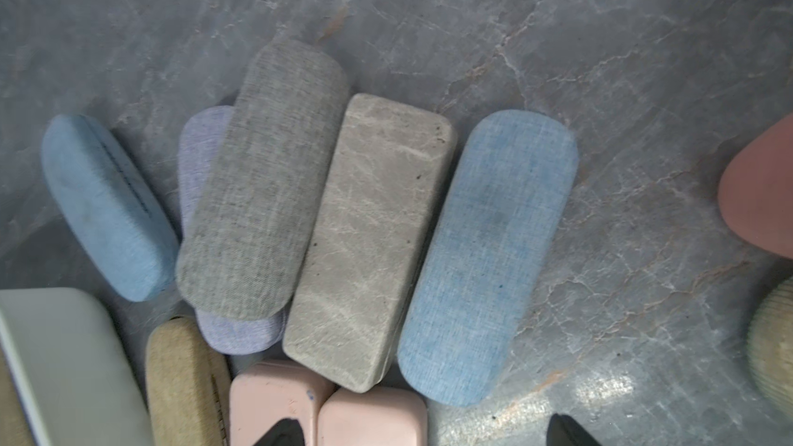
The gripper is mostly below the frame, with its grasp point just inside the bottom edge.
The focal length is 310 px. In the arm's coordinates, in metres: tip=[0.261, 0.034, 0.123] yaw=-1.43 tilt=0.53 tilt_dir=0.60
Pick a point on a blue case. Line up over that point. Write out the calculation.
Blue case: pixel (112, 211)
Where the gripper would land: (463, 356)
Offset right in the picture ≈ -0.264 m
Offset up in the picture ≈ 0.081 m
Picture right, in the arm's axes = (cos(yaw), sin(yaw)) = (cos(-1.43), sin(-1.43)) = (0.140, -0.990)
Picture up, in the arm's axes = (-sin(yaw), cos(yaw)) = (0.990, 0.140)
Move = offset right × picture right + offset up × picture up = -0.264 × (0.140, -0.990) + 0.081 × (0.990, 0.140) = (0.043, 0.273) m
New position = tip + move = (0.261, 0.034) + (0.043, 0.273) = (0.304, 0.307) m
Length of the move = √(0.043² + 0.273²) = 0.276 m
Already lined up (within 0.02 m)? 0.276 ≥ 0.02, so no
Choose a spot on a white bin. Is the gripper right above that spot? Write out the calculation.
White bin: pixel (80, 398)
Where the gripper would land: (463, 356)
Offset right in the picture ≈ -0.282 m
Offset up in the picture ≈ -0.048 m
Picture right, in the arm's axes = (cos(yaw), sin(yaw)) = (cos(-1.43), sin(-1.43)) = (0.140, -0.990)
Picture up, in the arm's axes = (-sin(yaw), cos(yaw)) = (0.990, 0.140)
Move = offset right × picture right + offset up × picture up = -0.282 × (0.140, -0.990) + (-0.048) × (0.990, 0.140) = (-0.087, 0.272) m
New position = tip + move = (0.261, 0.034) + (-0.087, 0.272) = (0.174, 0.306) m
Length of the move = √((-0.087)² + 0.272²) = 0.286 m
Lined up (within 0.02 m)? 0.286 ≥ 0.02, so no
